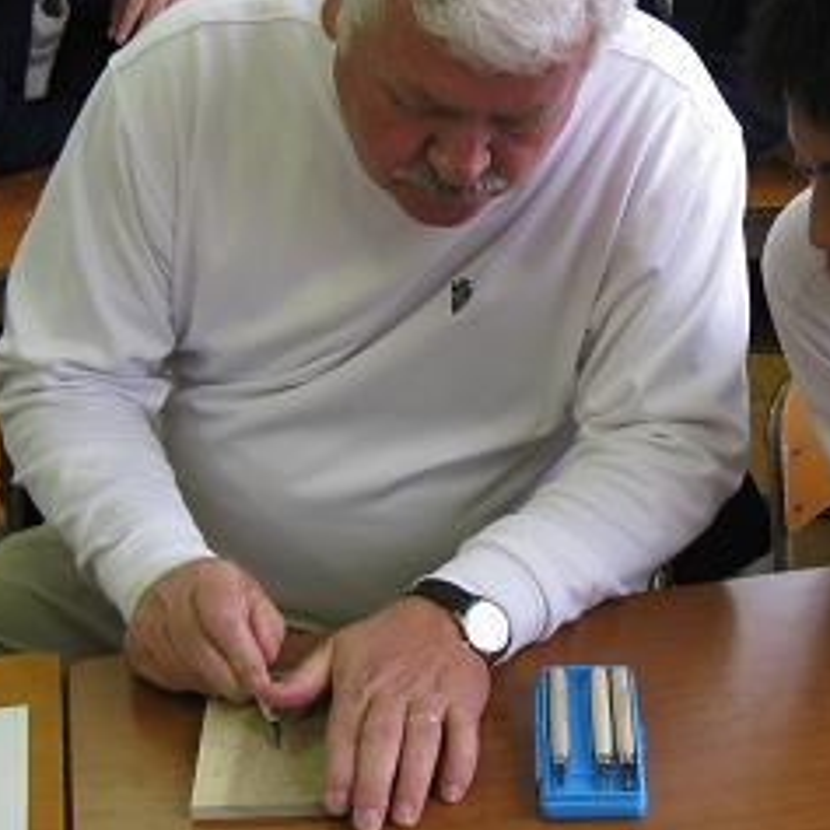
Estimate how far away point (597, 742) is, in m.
1.145
